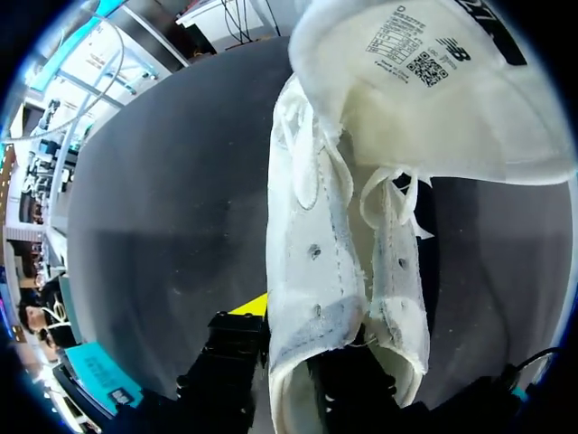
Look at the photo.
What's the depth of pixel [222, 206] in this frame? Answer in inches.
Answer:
~6.8 in
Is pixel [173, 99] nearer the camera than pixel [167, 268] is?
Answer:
no
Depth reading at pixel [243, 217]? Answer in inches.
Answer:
~6.6 in
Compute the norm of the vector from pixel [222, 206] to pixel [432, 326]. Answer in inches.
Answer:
~9.1 in
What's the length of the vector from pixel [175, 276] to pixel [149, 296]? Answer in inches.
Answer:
~2.8 in
